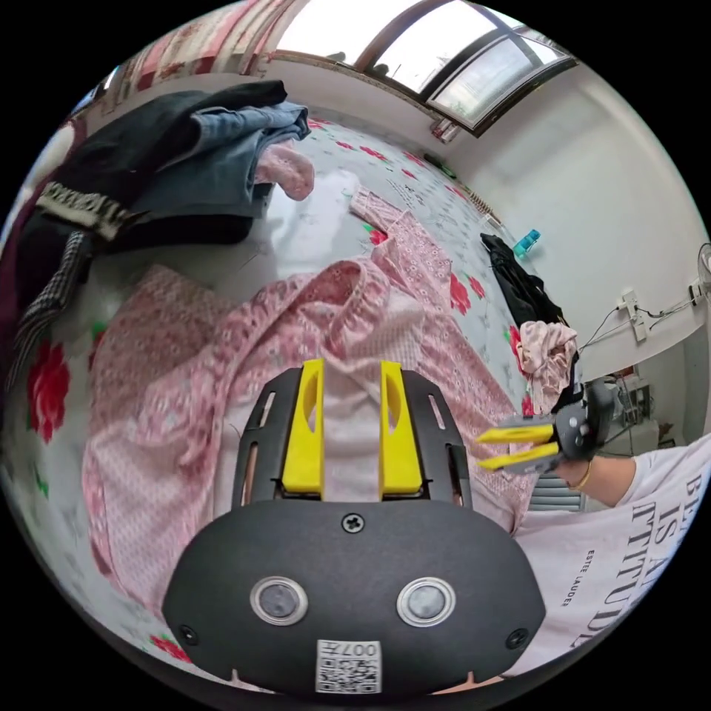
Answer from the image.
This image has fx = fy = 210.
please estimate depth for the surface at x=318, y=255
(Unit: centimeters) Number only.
31.2

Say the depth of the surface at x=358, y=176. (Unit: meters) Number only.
0.496

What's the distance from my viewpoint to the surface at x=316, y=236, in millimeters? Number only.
327

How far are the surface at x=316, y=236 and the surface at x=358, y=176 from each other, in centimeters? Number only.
39.8

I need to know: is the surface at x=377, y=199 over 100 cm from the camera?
No.

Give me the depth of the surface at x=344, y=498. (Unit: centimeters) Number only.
20.5

